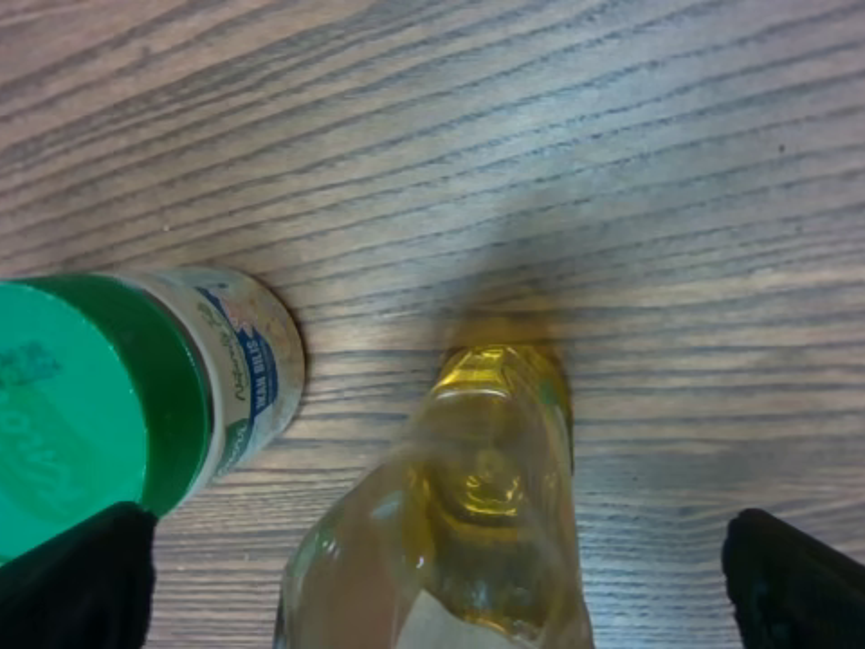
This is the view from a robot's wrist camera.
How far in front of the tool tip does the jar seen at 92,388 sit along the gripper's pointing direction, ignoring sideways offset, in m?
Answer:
0.033
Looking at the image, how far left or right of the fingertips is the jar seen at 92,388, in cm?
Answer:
left by 7.6
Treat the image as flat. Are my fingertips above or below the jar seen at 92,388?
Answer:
below
